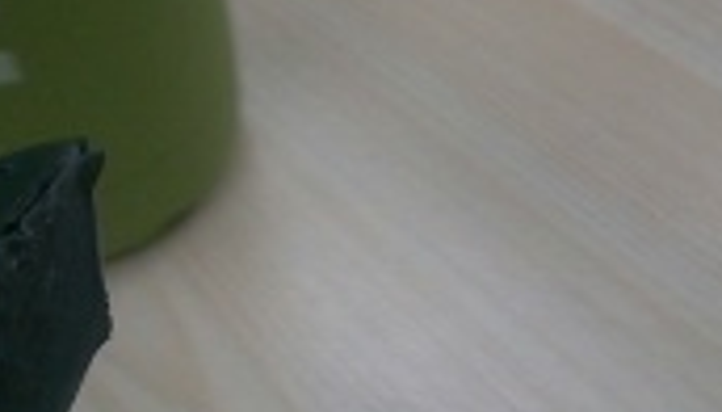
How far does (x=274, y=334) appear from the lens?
0.17m

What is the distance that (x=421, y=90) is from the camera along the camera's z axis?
20.4 centimetres

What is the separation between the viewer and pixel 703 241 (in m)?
0.18

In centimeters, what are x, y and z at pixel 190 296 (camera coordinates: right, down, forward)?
(-3.2, 1.7, 17.5)

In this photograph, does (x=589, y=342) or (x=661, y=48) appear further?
(x=661, y=48)

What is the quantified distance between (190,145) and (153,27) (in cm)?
3.1

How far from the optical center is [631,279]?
0.17m

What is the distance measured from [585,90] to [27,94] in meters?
0.12

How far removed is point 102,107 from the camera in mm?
143

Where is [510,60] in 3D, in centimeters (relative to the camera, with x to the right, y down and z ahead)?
(3.4, -3.4, 20.9)

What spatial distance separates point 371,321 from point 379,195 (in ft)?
0.09

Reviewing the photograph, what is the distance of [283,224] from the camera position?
0.18 meters

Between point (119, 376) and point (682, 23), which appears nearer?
point (119, 376)

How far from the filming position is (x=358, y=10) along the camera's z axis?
0.22m

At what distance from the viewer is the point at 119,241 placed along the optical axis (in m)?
0.17

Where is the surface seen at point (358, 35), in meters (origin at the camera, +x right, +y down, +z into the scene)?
(0.000, -0.041, 0.215)

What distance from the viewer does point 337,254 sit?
0.589 feet

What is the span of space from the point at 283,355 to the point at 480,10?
3.96 inches

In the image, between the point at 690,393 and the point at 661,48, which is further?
the point at 661,48

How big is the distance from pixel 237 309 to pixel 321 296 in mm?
16

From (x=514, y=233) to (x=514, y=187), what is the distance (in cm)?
1.2
